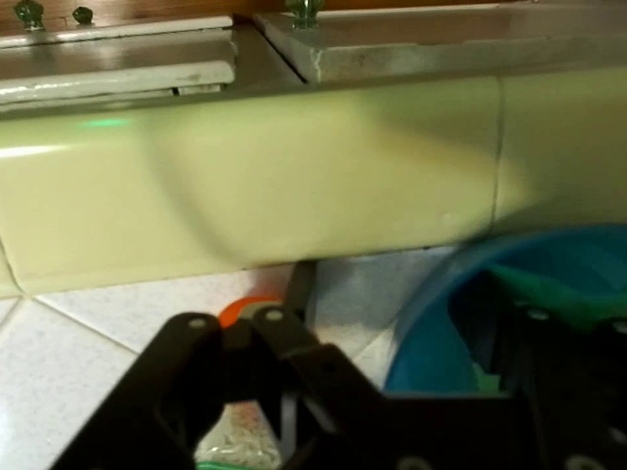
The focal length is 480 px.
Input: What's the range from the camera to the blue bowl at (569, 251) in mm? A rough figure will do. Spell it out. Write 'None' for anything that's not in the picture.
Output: One hundred sixty-three millimetres
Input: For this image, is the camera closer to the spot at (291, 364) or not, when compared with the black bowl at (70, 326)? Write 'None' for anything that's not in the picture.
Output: None
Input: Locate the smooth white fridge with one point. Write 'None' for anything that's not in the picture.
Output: None
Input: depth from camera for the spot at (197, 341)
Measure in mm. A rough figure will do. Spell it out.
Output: One hundred ten millimetres
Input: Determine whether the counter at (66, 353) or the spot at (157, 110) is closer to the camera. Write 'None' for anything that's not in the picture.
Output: The spot at (157, 110)
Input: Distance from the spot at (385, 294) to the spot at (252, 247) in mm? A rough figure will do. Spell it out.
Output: Fifty-three millimetres
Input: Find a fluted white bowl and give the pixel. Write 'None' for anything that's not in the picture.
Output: None
